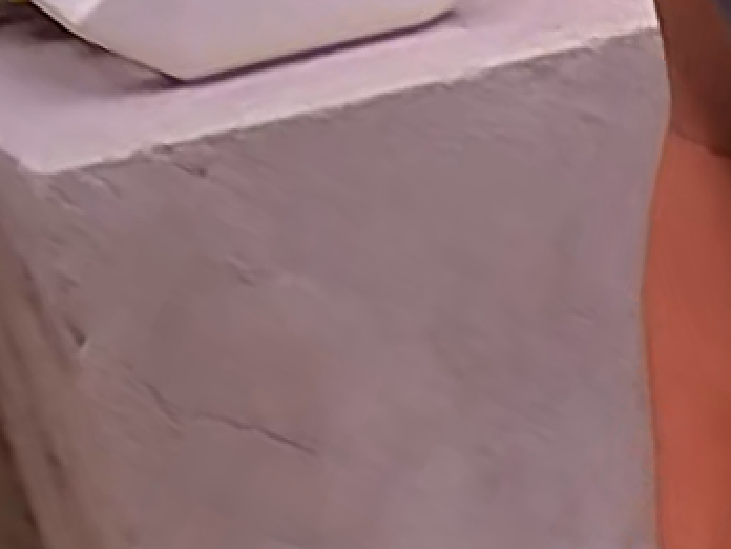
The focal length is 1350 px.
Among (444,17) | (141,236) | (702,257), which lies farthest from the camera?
(444,17)

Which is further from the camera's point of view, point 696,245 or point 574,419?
point 574,419

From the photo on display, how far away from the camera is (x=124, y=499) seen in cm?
83.2

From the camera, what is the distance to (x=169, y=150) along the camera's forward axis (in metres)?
0.761

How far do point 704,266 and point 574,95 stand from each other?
0.396 metres

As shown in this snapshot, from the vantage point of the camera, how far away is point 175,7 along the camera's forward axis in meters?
0.812

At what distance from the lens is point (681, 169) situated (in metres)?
0.472

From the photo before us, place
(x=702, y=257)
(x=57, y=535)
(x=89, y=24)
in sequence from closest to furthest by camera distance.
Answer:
(x=702, y=257) → (x=89, y=24) → (x=57, y=535)

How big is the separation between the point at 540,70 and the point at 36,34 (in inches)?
13.88

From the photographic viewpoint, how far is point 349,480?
892 millimetres

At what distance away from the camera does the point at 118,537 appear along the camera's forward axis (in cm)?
84.5

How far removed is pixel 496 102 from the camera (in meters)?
0.826

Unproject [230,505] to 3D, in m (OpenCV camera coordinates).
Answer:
(-0.081, 0.140, 0.836)

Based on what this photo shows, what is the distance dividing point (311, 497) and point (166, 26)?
30.4 cm

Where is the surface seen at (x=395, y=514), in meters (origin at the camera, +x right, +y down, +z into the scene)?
(0.021, 0.162, 0.917)

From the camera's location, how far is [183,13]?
81.0cm

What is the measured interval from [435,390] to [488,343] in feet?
0.164

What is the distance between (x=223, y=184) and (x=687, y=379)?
0.358 meters

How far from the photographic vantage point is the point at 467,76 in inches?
32.25

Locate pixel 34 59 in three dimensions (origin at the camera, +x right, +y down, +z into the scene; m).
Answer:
(-0.221, -0.145, 0.956)

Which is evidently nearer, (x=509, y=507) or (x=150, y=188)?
(x=150, y=188)

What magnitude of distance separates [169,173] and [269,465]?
202 millimetres

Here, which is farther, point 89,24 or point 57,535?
point 57,535
